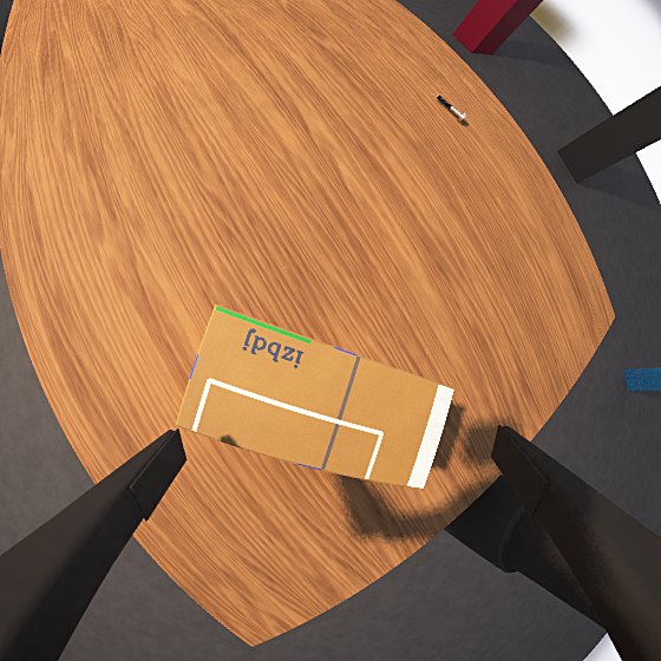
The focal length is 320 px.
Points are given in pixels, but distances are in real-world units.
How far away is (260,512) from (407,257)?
21.0 cm

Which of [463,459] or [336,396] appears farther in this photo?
[463,459]

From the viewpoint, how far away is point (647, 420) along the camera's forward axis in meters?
1.451

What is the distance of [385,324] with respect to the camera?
8.70 inches

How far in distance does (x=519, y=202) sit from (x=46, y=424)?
3.936ft

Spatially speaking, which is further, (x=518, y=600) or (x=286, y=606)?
(x=518, y=600)

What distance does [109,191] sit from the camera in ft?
0.588

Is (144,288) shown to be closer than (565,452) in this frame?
Yes

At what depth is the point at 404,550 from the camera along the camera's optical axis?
207 millimetres

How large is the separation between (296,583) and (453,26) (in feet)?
8.853

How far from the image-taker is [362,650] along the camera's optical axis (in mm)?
814

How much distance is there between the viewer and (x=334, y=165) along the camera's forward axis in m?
0.225

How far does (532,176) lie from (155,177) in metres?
0.384

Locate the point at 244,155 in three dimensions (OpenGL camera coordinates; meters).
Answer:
(-0.064, 0.131, -0.208)

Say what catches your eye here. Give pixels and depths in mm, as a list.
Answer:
- bolt (459,117): 262 mm
- box (312,403): 123 mm

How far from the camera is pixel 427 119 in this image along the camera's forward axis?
258 mm

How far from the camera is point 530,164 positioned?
294 millimetres

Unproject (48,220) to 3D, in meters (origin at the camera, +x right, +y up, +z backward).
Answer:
(-0.212, 0.083, -0.164)
